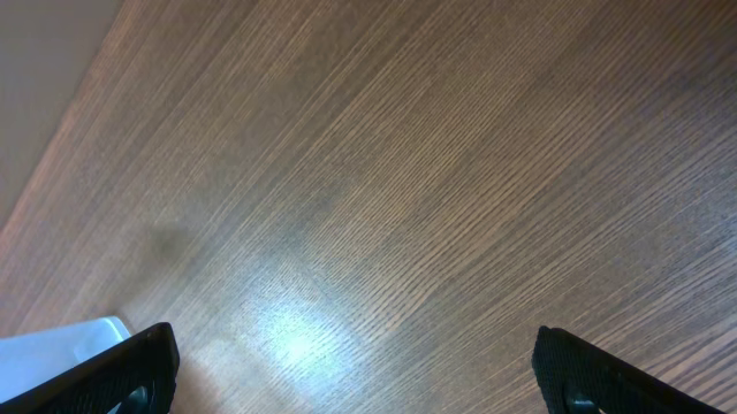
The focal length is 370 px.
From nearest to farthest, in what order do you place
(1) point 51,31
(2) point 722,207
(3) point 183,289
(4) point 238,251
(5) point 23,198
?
(2) point 722,207, (4) point 238,251, (3) point 183,289, (1) point 51,31, (5) point 23,198

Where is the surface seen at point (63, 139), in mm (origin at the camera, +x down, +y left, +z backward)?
(-69, 314, -385)

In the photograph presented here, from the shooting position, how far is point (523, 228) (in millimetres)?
237

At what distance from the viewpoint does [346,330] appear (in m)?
0.282

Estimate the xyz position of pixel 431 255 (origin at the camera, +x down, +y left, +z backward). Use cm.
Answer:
(3.5, -4.5, -25.8)

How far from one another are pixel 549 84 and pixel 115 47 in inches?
15.04

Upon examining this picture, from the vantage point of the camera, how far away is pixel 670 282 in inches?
8.30

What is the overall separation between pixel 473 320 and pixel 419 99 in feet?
0.505

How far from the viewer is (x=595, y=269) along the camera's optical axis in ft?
0.733

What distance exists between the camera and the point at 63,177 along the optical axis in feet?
1.272

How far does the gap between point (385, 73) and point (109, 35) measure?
0.284 m

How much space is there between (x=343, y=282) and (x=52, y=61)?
1.275ft

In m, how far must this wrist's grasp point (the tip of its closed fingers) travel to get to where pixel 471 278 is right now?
0.170

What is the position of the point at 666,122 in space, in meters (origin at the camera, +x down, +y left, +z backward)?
(-0.047, -0.170, -0.209)

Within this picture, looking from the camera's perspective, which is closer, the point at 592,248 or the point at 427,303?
the point at 592,248

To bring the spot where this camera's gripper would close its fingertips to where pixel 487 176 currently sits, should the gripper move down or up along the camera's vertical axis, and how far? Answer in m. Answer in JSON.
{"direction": "up", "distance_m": 0.054}

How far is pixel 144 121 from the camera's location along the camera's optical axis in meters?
0.345

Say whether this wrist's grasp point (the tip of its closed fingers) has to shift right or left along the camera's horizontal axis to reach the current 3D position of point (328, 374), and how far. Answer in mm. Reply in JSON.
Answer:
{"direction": "left", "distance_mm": 28}

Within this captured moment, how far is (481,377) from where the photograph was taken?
24.9cm

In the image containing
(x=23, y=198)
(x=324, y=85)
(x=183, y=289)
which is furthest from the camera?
(x=23, y=198)

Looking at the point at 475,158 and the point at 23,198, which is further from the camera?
the point at 23,198

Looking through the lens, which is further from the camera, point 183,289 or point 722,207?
point 183,289

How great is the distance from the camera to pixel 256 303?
30.9 centimetres

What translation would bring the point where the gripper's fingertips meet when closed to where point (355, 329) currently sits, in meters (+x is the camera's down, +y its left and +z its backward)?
(0.058, 0.007, -0.185)

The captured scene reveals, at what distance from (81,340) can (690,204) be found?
1.531 ft

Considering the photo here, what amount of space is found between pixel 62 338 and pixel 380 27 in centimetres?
36.8

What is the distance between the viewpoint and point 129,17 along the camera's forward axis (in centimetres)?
34.7
